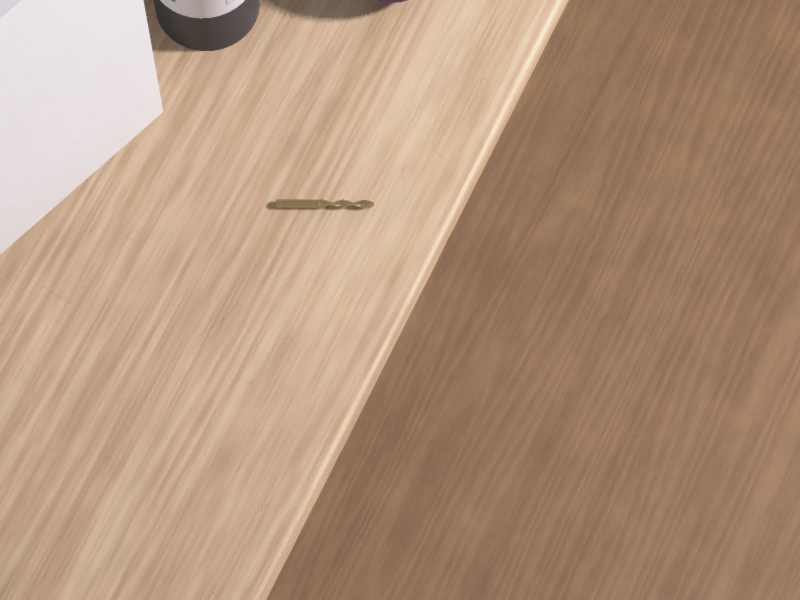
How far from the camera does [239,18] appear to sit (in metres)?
1.310

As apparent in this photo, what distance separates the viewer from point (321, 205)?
1295mm

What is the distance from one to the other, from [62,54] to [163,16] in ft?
0.510

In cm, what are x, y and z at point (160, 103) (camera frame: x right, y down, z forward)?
(-13.3, -10.9, 130.5)

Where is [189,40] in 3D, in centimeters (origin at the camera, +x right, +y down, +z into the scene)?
(-11.9, -14.6, 132.1)

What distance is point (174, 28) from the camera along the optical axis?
4.317 feet

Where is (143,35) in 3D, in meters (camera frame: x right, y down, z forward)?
(-0.134, -0.138, 1.224)

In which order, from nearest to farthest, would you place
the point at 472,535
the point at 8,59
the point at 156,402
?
the point at 8,59, the point at 156,402, the point at 472,535

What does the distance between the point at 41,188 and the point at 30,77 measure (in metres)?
0.117

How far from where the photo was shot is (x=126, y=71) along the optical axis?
4.068 ft

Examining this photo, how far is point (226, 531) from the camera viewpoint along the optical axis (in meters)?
1.230

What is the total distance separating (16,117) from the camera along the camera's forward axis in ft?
3.864

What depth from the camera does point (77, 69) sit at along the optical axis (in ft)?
3.912

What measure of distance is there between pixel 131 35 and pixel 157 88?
0.077 metres

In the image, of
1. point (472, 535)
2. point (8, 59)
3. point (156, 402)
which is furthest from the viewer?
point (472, 535)

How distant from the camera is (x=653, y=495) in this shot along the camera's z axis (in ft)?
6.950

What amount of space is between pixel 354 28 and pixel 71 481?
0.307 m

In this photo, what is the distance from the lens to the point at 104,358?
1.264 metres

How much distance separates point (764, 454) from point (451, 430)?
0.286 meters

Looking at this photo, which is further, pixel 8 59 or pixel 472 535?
pixel 472 535

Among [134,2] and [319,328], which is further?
[319,328]

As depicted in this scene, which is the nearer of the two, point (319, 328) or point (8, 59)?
point (8, 59)

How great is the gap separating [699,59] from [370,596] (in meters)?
0.621
